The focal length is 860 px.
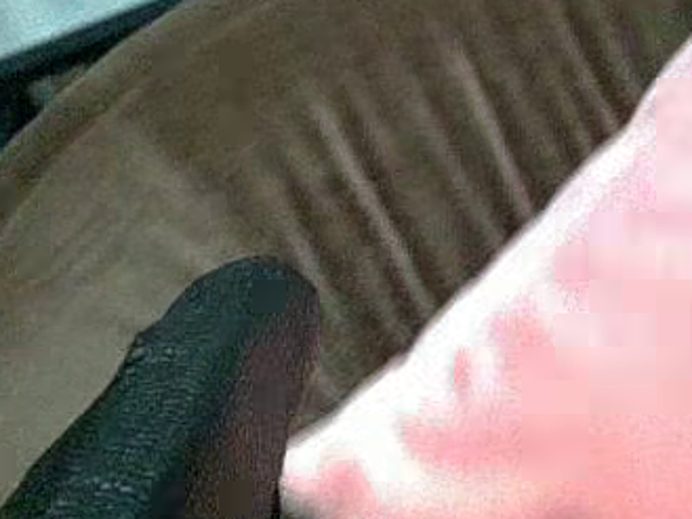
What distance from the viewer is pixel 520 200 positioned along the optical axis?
597 mm

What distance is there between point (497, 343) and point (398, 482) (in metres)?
0.046

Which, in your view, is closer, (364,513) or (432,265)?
(364,513)

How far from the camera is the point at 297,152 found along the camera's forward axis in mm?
585

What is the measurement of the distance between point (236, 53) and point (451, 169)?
16.6 centimetres

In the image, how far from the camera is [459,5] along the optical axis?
59.2cm

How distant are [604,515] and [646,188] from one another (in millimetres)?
81

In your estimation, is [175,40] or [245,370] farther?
[175,40]

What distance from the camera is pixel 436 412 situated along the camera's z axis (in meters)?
0.230

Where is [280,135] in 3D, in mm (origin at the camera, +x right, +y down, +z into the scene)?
(-42, -83, 586)

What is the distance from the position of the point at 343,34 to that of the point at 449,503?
43.3 centimetres

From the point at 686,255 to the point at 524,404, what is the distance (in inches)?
2.18

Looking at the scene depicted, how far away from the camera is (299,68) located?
1.943 feet

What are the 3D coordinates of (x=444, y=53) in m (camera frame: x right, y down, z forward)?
(0.070, -0.143, 0.591)

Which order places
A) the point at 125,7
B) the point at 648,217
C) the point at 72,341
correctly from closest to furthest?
1. the point at 648,217
2. the point at 72,341
3. the point at 125,7

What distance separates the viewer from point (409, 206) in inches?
23.33

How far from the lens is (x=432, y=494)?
0.226 metres

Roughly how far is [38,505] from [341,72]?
54.6cm

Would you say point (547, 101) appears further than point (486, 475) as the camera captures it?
Yes

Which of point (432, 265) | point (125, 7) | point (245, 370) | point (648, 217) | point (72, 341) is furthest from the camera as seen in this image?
point (125, 7)

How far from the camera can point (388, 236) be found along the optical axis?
59.2 cm

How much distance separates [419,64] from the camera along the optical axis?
0.591 metres

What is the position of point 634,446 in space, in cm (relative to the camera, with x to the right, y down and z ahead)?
(6.8, 4.5, 19.7)
